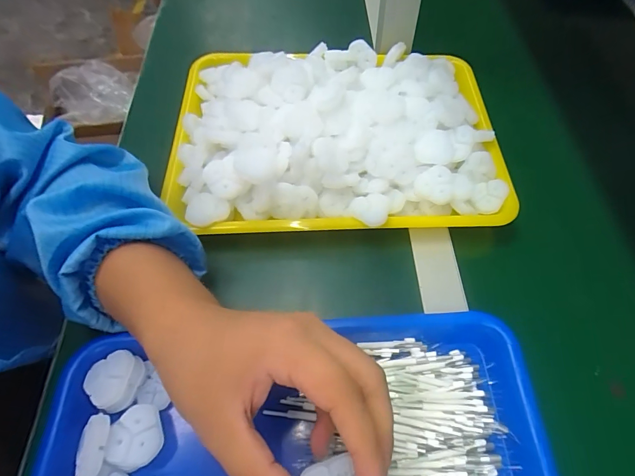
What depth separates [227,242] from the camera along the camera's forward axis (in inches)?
13.65

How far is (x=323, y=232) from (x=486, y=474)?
22.0 cm

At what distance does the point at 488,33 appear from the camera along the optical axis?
36.10 inches

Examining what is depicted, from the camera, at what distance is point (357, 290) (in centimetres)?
37.2

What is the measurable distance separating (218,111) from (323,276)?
0.190 metres

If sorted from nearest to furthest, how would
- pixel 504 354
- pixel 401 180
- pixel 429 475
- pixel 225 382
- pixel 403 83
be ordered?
pixel 225 382 < pixel 429 475 < pixel 504 354 < pixel 401 180 < pixel 403 83

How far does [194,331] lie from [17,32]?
1.812 m

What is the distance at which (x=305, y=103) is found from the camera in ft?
1.200

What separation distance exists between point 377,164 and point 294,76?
12.2 centimetres

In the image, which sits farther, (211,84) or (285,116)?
(211,84)

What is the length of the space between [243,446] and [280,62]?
338 mm

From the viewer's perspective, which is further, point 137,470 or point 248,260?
point 248,260

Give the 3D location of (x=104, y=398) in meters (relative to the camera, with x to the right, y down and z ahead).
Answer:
(-0.145, 0.111, 0.275)

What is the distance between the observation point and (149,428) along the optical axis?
0.878ft

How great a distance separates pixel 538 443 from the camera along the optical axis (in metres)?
0.259

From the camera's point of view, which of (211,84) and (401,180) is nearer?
(401,180)

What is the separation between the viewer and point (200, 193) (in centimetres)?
35.3

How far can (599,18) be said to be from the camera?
714 mm

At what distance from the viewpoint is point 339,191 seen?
13.77 inches

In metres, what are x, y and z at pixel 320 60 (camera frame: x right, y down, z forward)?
(0.004, -0.183, 0.390)

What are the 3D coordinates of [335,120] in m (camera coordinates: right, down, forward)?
(0.018, -0.110, 0.355)

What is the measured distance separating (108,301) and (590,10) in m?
0.945

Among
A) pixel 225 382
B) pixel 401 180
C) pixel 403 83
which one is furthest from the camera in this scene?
pixel 403 83
